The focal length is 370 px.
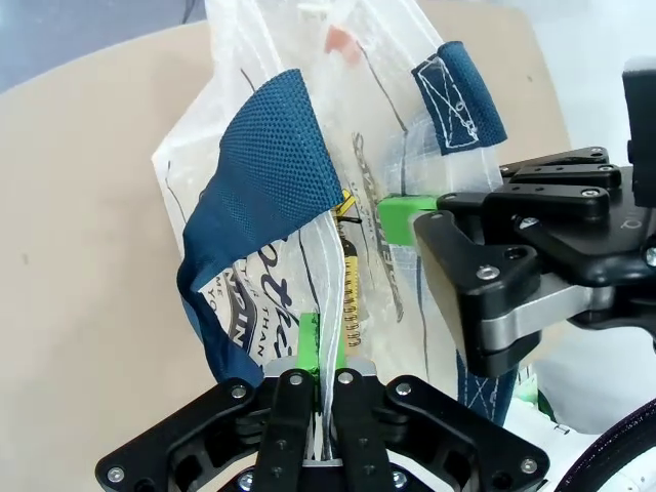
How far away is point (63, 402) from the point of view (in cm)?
32.0

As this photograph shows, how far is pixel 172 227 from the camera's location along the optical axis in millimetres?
370

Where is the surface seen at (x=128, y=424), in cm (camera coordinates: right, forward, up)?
(-21.2, 34.6, -19.0)

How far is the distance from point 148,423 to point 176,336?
10.9cm

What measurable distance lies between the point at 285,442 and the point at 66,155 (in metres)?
0.390

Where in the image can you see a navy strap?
[273,196]

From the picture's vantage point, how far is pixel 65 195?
32.7cm

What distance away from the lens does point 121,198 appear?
0.350 m

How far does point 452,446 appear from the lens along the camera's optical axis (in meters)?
0.088

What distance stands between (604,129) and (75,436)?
1.021 metres

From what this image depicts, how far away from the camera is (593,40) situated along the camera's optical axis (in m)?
0.517

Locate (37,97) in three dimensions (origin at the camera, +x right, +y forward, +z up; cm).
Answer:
(-32.0, 30.8, 17.7)

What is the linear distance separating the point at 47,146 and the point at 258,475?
409 millimetres

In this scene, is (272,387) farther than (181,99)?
No

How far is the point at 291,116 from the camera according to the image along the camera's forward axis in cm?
11.0

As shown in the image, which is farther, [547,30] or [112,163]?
[547,30]

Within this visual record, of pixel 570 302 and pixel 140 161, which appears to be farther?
pixel 140 161

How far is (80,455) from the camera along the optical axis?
320mm
